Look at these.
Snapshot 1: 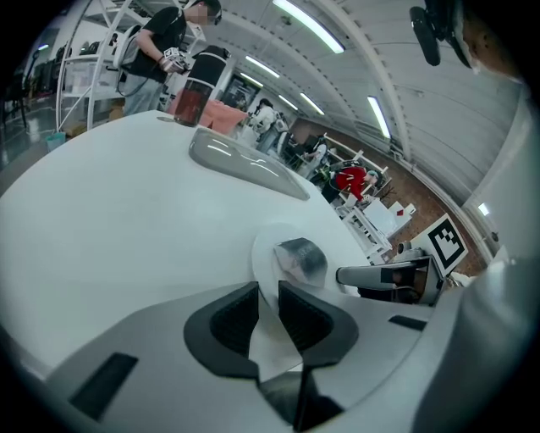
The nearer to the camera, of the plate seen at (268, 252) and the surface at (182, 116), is the plate seen at (268, 252).
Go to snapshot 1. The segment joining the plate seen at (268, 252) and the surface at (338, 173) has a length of 206 cm.
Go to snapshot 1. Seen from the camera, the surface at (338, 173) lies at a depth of 177 cm.
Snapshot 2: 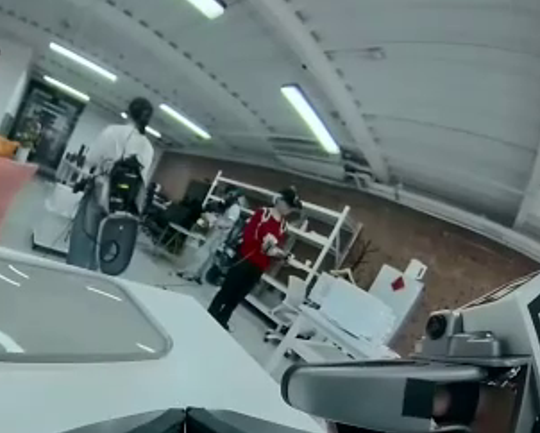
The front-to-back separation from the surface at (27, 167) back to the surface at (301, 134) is 372 cm.
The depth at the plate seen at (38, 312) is 26 cm.
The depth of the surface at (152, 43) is 322 cm.
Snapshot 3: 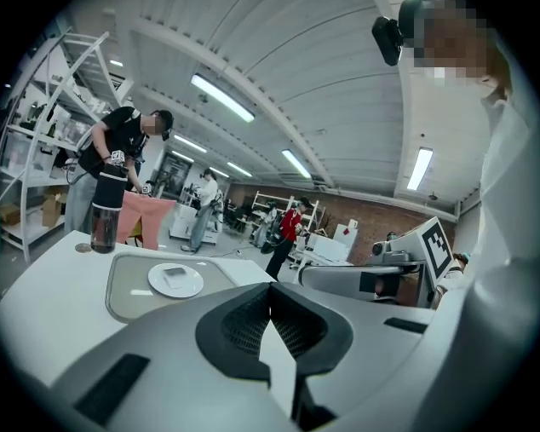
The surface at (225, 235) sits 386 cm from the camera.
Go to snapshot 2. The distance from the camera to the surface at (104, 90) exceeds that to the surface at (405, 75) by 199 cm.
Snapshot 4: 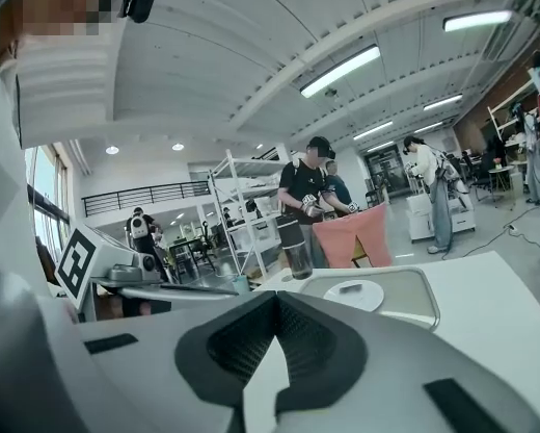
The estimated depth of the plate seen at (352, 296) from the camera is 36 cm.
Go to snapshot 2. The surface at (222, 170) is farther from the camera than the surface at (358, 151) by 157 cm.
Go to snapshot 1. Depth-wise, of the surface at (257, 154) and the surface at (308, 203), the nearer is the surface at (308, 203).
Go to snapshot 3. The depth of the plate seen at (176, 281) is 30 cm.
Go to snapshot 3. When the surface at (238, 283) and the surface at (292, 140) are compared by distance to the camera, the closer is the surface at (238, 283).
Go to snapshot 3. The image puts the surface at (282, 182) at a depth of 497 cm.
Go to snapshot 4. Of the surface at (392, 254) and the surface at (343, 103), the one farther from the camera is the surface at (343, 103).
